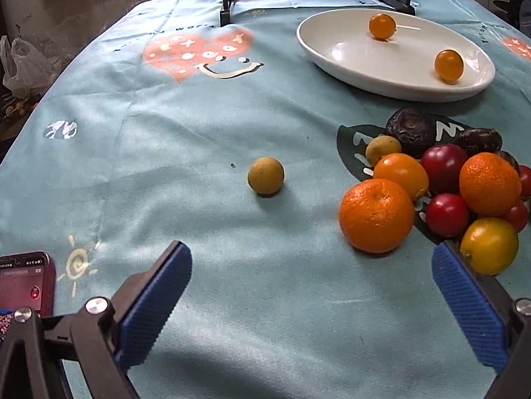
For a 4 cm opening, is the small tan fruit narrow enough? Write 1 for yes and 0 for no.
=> 1
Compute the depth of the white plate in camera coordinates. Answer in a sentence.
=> The camera is separated from the white plate by 27.6 cm.
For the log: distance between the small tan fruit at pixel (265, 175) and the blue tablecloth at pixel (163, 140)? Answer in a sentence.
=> Going straight from the small tan fruit to the blue tablecloth covers 11.1 cm.
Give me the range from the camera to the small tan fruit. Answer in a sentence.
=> From the viewpoint of this photo, the small tan fruit is 20.7 cm away.
